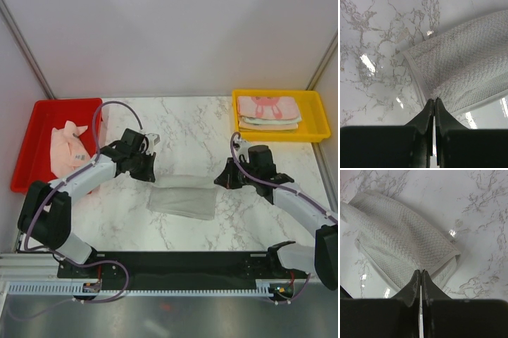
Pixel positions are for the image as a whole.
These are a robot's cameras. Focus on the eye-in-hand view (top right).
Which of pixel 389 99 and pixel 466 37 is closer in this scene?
pixel 466 37

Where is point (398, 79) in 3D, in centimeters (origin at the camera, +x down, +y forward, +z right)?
(-0.6, 20.7, -3.8)

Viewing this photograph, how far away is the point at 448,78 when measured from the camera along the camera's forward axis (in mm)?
159

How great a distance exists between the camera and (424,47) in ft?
0.59

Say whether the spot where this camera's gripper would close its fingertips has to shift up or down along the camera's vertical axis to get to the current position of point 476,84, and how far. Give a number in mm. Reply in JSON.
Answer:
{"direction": "up", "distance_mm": 19}

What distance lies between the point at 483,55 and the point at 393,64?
121 mm

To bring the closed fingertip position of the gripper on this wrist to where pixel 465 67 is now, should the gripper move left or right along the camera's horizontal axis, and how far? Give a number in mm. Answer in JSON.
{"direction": "right", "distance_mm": 38}

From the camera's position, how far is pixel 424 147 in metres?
0.05

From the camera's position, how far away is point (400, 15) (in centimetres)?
17.9

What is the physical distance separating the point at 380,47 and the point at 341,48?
1.76 inches

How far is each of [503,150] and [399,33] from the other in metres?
0.18

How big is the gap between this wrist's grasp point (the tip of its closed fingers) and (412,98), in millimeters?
80

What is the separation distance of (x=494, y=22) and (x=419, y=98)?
6.04 inches

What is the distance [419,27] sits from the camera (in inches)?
7.43

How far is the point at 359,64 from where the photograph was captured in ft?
0.62

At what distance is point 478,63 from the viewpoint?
160 millimetres

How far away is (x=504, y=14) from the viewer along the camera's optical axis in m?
0.17

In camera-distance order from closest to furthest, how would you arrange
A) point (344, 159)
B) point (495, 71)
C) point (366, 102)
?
1. point (344, 159)
2. point (495, 71)
3. point (366, 102)

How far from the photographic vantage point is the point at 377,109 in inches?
8.46

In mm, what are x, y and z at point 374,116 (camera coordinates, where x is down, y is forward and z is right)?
(50, 218, -75)

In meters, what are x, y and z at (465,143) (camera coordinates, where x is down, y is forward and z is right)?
(0.014, 0.031, 0.010)

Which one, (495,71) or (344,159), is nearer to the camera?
(344,159)

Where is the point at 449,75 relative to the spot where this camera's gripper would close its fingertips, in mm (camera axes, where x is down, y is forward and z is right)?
(-29, 12, 18)

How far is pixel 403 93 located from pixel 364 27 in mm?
104

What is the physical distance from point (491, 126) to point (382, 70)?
25.3cm

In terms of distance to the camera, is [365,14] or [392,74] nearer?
[365,14]

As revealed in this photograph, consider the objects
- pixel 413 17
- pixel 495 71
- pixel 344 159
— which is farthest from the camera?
pixel 413 17
